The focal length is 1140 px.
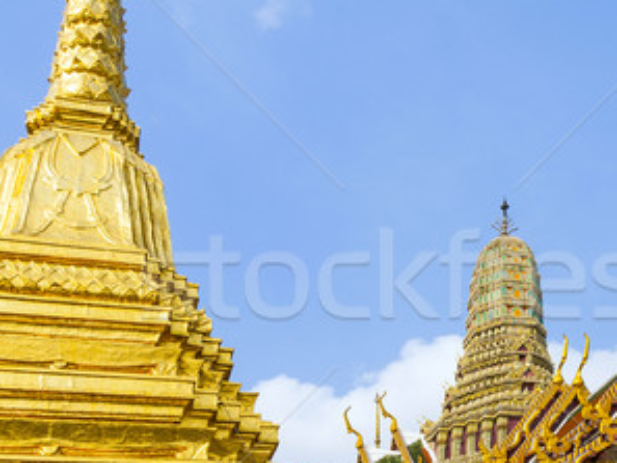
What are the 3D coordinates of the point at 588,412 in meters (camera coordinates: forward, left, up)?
(14.23, -3.58, -2.31)

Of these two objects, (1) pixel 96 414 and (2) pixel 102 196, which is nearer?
(1) pixel 96 414

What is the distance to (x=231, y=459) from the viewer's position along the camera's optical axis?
10487 millimetres

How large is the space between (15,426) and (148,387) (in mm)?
1158

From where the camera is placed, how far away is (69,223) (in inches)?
502

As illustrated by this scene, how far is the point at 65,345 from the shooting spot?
11.1 meters

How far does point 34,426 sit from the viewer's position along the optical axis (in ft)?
33.0

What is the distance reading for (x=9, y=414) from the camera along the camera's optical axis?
1000 cm

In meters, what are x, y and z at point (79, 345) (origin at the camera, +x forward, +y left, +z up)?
(11.14, 2.17, -1.10)

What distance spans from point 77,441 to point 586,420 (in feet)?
22.9

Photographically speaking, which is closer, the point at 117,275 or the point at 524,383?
the point at 117,275

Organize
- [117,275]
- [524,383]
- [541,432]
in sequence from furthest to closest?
[524,383] → [541,432] → [117,275]

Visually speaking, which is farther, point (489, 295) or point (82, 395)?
point (489, 295)

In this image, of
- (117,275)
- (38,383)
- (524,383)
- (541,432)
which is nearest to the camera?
(38,383)

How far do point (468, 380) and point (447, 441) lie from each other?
1504 millimetres

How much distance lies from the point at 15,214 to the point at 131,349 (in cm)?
257

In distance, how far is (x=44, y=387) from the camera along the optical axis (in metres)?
10.1

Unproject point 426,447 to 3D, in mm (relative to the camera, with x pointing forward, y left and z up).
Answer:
(27339, -2860, -5242)

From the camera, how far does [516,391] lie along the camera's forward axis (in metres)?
24.7

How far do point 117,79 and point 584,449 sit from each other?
25.1 ft

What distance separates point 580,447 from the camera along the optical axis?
14.3 m

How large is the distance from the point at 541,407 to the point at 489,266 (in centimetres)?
1059

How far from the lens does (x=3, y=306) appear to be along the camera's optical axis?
1124cm
